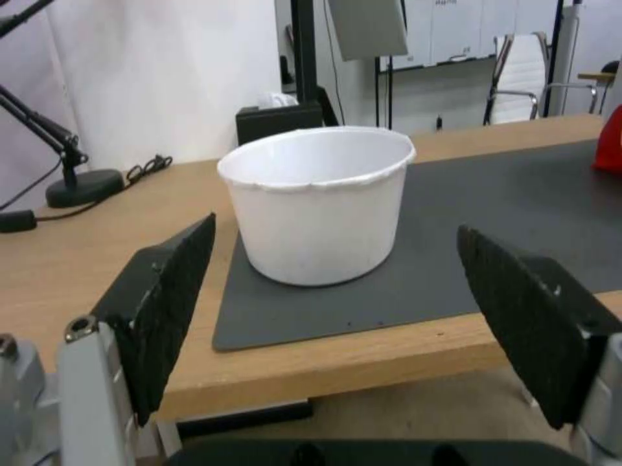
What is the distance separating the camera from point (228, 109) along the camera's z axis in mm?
822

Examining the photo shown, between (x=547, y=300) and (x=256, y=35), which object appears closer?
(x=547, y=300)

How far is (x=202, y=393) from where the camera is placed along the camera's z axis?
9.87 inches

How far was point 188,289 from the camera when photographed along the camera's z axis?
104mm

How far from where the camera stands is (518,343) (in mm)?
91

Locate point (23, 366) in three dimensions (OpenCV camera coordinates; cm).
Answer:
(-6.3, 2.2, 6.8)

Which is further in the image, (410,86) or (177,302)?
(410,86)

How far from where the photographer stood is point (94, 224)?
1.768ft

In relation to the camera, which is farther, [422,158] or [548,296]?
[422,158]

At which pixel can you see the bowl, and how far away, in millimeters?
(317, 201), 281 millimeters

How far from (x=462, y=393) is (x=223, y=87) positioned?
1160 mm

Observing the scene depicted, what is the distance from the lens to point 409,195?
50.8 centimetres

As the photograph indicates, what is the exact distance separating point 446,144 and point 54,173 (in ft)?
3.23

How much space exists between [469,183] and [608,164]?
221 millimetres

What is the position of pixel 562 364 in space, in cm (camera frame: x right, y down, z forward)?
(6.2, 2.4, 7.6)

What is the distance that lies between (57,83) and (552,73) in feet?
12.34

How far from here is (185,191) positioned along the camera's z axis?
0.65 m

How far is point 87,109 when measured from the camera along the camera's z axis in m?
0.79
